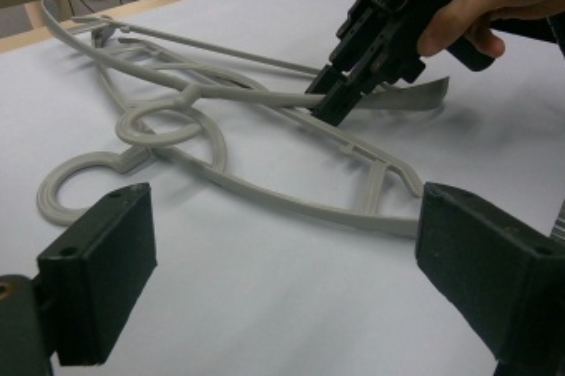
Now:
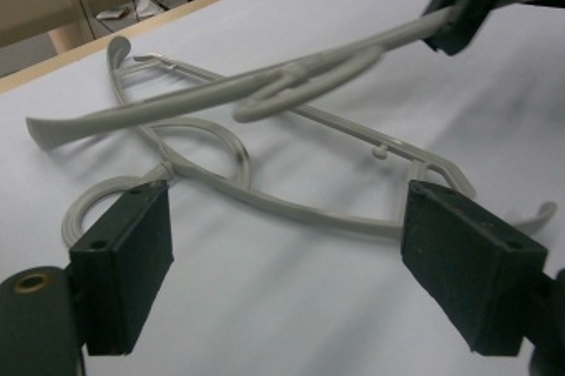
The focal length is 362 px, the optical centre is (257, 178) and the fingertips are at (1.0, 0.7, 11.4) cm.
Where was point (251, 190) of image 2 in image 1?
[229, 175]
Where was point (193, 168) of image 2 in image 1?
[171, 150]
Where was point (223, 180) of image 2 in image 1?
[201, 163]
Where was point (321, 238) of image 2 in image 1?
[297, 225]
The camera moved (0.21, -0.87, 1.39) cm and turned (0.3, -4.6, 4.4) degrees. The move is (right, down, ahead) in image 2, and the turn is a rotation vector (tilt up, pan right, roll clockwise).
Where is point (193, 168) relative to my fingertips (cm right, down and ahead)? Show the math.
Same point in image 1: (171, 150)
Lens distortion: small, but the shift is too small to rely on once the turn is undone
Estimated depth ~ 25.6 cm
Right of the camera = (x - centre x) * depth / focal length = (193 - 257) * 25.6 / 362 = -4.5 cm
Down from the camera = (y - centre y) * depth / focal length = (168 - 178) * 25.6 / 362 = -0.7 cm
Offset = (right, down, depth) - fingertips = (-4.5, -0.7, 25.6) - (1.0, 0.7, 11.4) = (-5.5, -1.4, 14.2) cm
Would the fingertips close on that exact spot? no
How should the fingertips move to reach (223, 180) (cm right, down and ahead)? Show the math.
Same point in image 1: (201, 163)
Lens distortion: small
Corrected for the turn = (201, 163) rotated by (-0.3, 4.6, -4.4) degrees = (230, 168)
Shift in y = 168 - 180 = -12 px
Pixels from centre = 168 - 178 = -10 px
Depth = (focal length * move down - pixels from centre * move ahead) / shift = (362 * (-0.87) - (-10) * 1.39) / (-12) = (-314.94 - (-13.9)) / (-12) = -301.04 / (-12) = 25.1 cm
Right of the camera = (x - centre x) * depth / focal length = (223 - 257) * 25.1 / 362 = -2.4 cm
Down from the camera = (y - centre y) * depth / focal length = (180 - 178) * 25.1 / 362 = 0.1 cm
Offset = (right, down, depth) - fingertips = (-2.4, 0.1, 25.1) - (1.0, 0.7, 11.4) = (-3.4, -0.6, 13.7) cm
Would the fingertips close on that exact spot? no
